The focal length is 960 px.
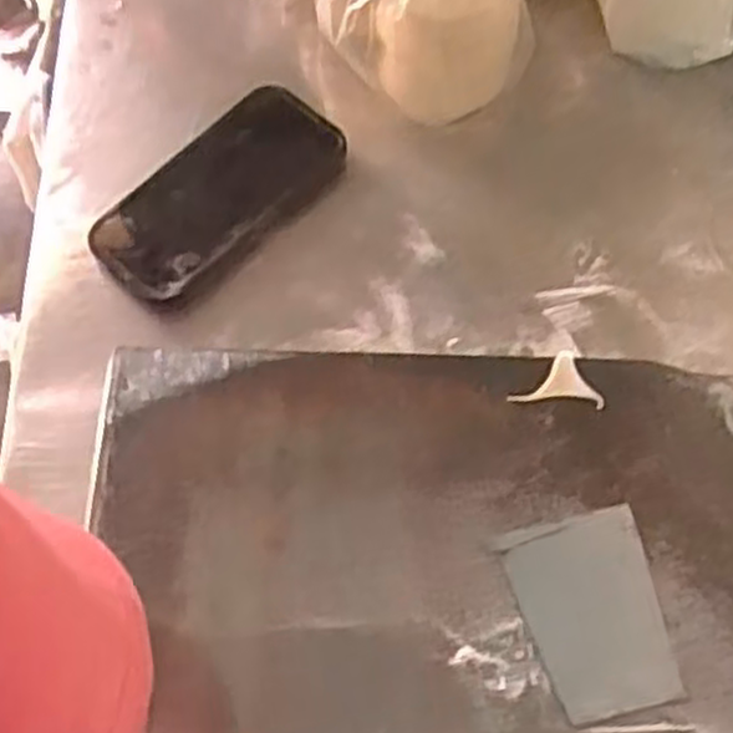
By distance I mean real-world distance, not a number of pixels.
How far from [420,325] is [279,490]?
0.141 m

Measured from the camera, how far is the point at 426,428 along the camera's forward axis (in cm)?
53.5

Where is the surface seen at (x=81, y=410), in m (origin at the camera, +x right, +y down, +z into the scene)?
(-0.170, 0.026, 0.561)

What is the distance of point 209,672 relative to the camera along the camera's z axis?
1.552 ft

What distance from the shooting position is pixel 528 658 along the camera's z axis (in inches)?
18.85

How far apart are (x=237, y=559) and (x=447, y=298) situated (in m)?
0.209

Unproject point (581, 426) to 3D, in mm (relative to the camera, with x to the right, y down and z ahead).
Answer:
(118, 33, 536)

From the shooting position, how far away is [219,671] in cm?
47.3

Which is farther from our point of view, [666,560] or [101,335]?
[101,335]

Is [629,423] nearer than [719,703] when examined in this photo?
No

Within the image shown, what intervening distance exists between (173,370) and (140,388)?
0.022 m

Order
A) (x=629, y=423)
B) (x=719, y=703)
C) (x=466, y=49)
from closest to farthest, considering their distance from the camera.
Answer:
(x=719, y=703), (x=629, y=423), (x=466, y=49)

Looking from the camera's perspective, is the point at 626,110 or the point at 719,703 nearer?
the point at 719,703

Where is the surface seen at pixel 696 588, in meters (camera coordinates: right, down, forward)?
(0.168, 0.113, 0.500)

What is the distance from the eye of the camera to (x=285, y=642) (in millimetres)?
479

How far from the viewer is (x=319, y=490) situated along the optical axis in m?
0.516

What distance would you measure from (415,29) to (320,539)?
32.8cm

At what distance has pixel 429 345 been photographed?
582 mm

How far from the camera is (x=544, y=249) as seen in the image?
0.609 metres

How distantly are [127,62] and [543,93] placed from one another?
29.4cm

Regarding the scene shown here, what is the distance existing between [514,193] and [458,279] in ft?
0.264

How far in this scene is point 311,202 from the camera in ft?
2.070

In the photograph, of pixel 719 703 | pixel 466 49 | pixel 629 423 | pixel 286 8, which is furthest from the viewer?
pixel 286 8
